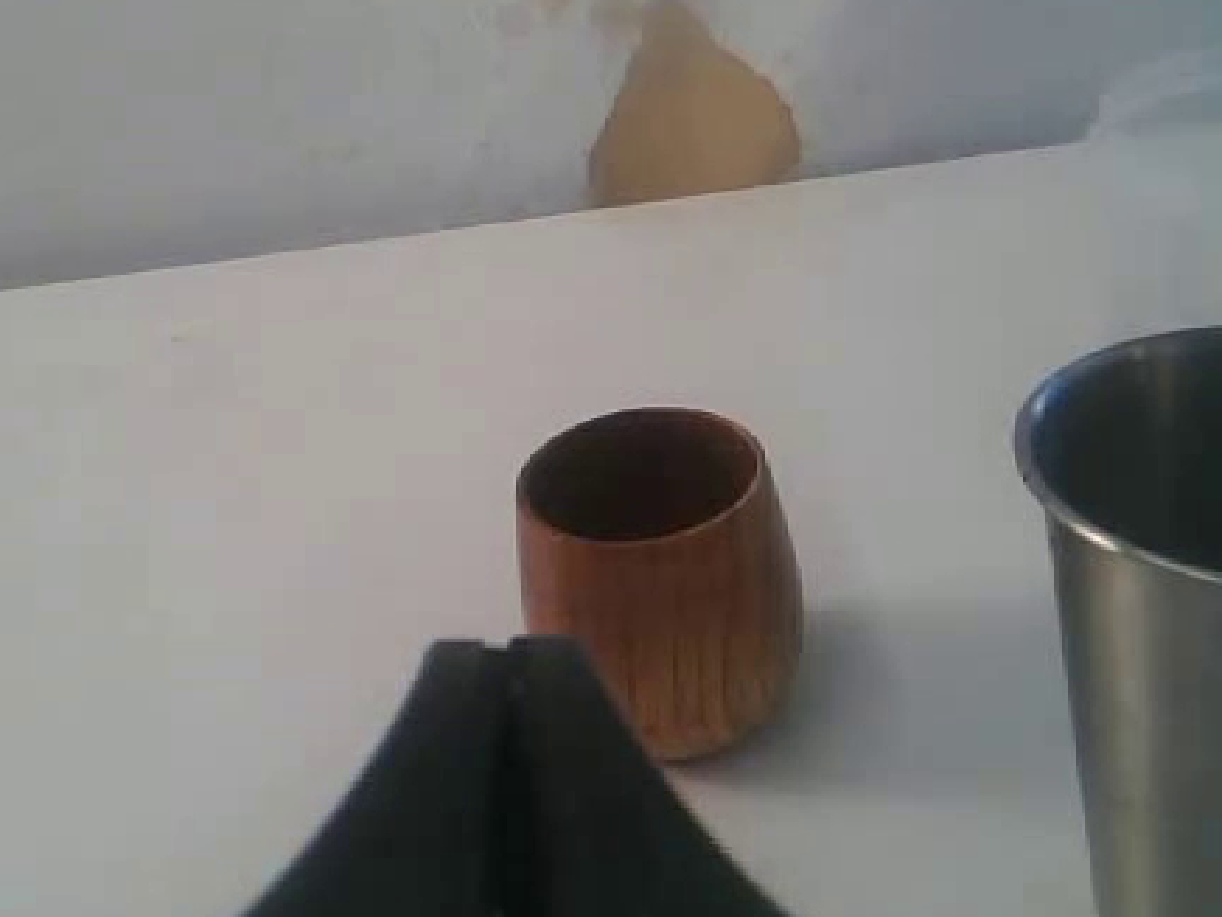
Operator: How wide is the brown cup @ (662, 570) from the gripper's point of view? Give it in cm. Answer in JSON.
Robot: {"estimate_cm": 7.0}
